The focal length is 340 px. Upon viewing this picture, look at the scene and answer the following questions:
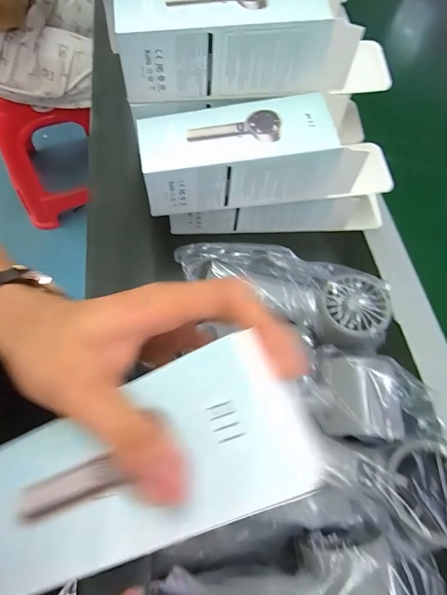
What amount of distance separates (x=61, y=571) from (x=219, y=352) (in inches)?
4.12

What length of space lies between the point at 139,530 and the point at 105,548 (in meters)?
0.015

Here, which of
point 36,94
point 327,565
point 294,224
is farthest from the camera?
point 36,94

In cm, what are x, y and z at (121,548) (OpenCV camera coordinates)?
(-3.8, 9.3, 13.2)

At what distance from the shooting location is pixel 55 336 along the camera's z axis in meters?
0.145

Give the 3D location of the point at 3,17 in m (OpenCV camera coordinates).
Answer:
(-0.406, -0.521, 0.566)

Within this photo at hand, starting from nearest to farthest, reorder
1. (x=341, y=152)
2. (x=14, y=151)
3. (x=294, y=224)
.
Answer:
(x=341, y=152)
(x=294, y=224)
(x=14, y=151)

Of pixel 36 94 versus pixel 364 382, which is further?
pixel 36 94

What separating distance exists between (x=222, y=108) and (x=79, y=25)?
0.899 m

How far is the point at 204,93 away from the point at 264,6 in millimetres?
74

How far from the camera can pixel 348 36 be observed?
25.7cm

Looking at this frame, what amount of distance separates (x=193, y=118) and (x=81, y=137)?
1382 millimetres

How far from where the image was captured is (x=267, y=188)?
0.297 m

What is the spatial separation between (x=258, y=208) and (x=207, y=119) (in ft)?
0.305

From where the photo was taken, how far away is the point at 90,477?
0.145 metres

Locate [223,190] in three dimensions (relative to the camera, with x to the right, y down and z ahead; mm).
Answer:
(0, -95, 291)

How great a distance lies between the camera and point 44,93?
743 mm

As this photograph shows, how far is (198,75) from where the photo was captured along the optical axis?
263 mm

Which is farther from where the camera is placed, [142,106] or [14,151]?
[14,151]

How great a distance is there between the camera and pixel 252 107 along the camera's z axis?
0.281 meters

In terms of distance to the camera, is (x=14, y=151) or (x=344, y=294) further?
(x=14, y=151)

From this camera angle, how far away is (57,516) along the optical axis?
144 millimetres

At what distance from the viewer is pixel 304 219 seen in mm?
354
